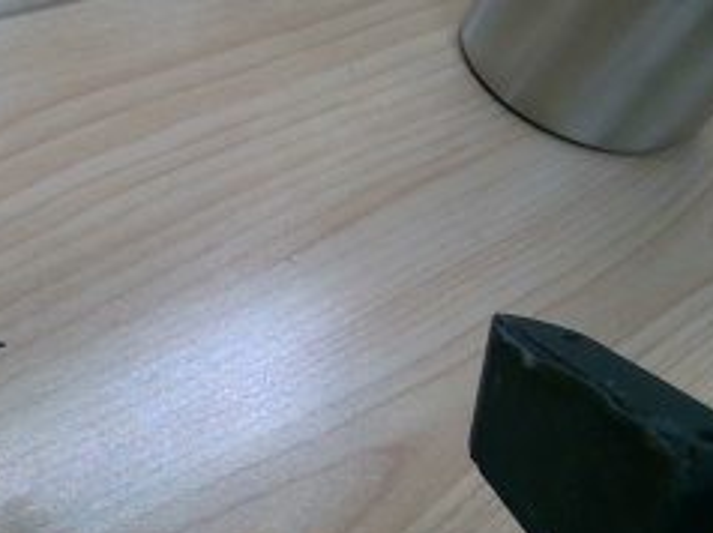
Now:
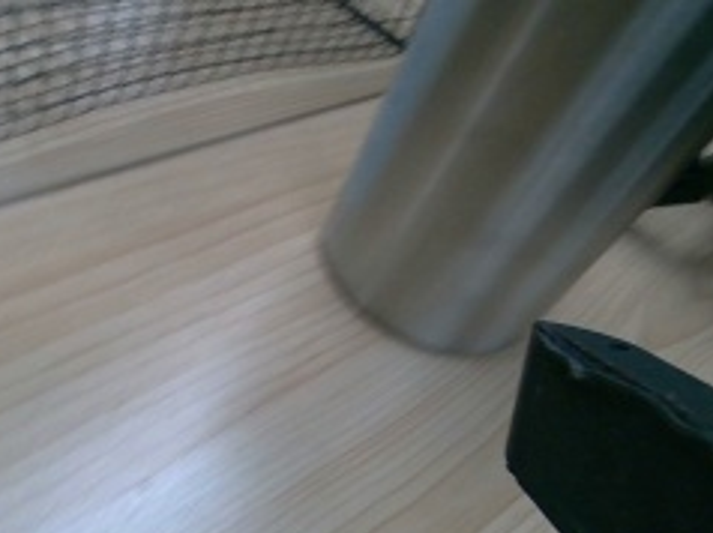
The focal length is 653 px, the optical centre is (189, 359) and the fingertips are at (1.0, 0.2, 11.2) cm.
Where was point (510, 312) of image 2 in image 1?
[676, 109]
